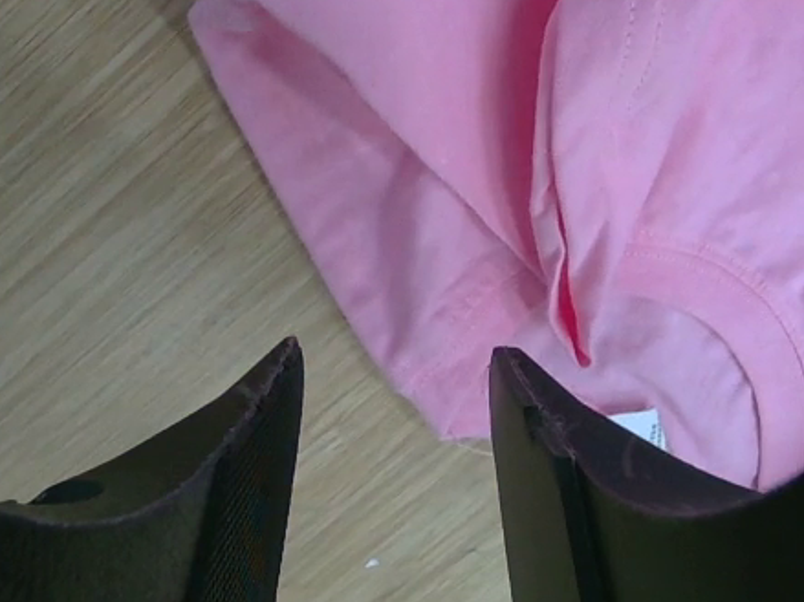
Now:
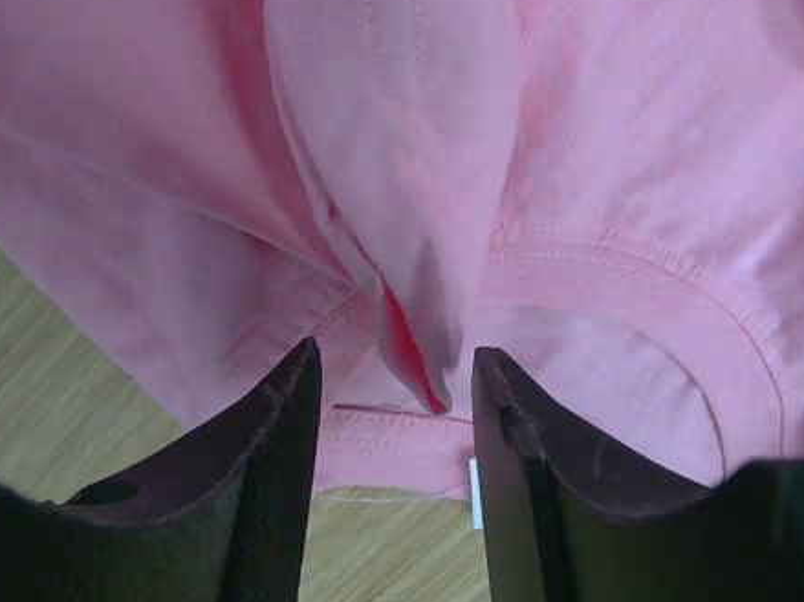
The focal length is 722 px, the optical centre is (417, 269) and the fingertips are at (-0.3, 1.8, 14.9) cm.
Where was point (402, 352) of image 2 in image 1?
[564, 314]
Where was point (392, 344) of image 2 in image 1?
[559, 308]
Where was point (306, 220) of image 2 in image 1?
[520, 201]
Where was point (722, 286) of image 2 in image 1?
[779, 300]
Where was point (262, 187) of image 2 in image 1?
[491, 172]
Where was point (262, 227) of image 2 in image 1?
[481, 206]
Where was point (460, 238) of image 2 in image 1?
[619, 230]
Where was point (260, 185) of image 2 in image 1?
[491, 171]
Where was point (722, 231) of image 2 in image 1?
[783, 256]
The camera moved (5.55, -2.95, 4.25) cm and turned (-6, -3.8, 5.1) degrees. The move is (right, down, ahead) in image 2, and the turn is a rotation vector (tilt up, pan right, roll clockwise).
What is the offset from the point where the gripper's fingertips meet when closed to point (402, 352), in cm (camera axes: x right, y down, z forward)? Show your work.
Same point in image 1: (564, 314)
Lens distortion: small
Corrected for the turn = (564, 314) rotated by (6, 3.8, -5.1) degrees = (615, 223)
Shift in x = 615 - 402 = 213 px
Pixels from centre = 615 - 417 = 198 px
Depth = (focal length * move right - pixels from centre * move ahead) / shift = (722 * 5.55 - 198 * 4.25) / 213 = (4007.1 - 841.5) / 213 = 3165.6 / 213 = 14.9 cm
Right of the camera = (x - centre x) * depth / focal length = (402 - 417) * 14.9 / 722 = -0.3 cm
Down from the camera = (y - centre y) * depth / focal length = (352 - 269) * 14.9 / 722 = 1.7 cm
Offset = (right, down, depth) - fingertips = (-0.3, 1.7, 14.9) - (-0.3, 1.8, 14.9) = (0.0, -0.1, 0.0) cm
Between the fingers? yes
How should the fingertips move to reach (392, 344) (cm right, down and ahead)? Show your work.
Same point in image 1: (559, 308)
Lens distortion: small
Corrected for the turn = (559, 308) rotated by (6, 3.8, -5.1) degrees = (609, 217)
Shift in x = 609 - 392 = 217 px
Pixels from centre = 609 - 417 = 192 px
Depth = (focal length * move right - pixels from centre * move ahead) / shift = (722 * 5.55 - 192 * 4.25) / 217 = (4007.1 - 816) / 217 = 3191.1 / 217 = 14.7 cm
Right of the camera = (x - centre x) * depth / focal length = (392 - 417) * 14.7 / 722 = -0.5 cm
Down from the camera = (y - centre y) * depth / focal length = (344 - 269) * 14.7 / 722 = 1.5 cm
Offset = (right, down, depth) - fingertips = (-0.5, 1.5, 14.7) - (-0.3, 1.8, 14.9) = (-0.2, -0.3, -0.2) cm
Between the fingers? yes
